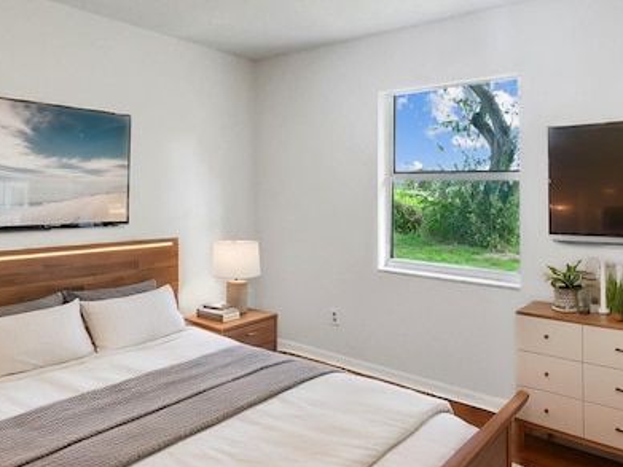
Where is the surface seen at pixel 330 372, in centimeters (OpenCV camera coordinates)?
(9, 70, 259)

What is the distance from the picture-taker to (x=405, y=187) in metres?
4.03

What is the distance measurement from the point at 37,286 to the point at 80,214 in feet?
1.73

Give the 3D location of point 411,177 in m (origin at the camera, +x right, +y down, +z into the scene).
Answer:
(0.74, -0.40, 3.96)

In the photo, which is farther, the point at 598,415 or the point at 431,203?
the point at 431,203

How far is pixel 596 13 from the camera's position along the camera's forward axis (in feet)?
10.1

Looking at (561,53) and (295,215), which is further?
(295,215)

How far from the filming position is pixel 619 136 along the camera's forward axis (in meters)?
2.92

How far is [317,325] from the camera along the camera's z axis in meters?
4.37

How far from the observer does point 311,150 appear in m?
4.35

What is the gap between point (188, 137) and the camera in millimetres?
4078

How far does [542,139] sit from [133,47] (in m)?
2.74

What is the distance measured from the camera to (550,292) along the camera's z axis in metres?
3.20

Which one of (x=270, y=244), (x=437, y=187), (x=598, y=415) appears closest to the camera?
(x=598, y=415)

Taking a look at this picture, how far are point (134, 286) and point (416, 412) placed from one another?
2109 millimetres

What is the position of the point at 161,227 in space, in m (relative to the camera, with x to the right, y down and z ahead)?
(-1.11, -0.04, 3.87)

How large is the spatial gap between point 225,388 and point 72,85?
2198 millimetres

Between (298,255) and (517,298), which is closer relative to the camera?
(517,298)

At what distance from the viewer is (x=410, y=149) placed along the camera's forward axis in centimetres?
400

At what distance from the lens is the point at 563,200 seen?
3112 mm

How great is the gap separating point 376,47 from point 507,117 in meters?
1.08

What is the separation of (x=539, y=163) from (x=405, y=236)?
111 cm

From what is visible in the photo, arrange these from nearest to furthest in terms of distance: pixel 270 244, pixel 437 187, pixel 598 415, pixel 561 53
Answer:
pixel 598 415, pixel 561 53, pixel 437 187, pixel 270 244
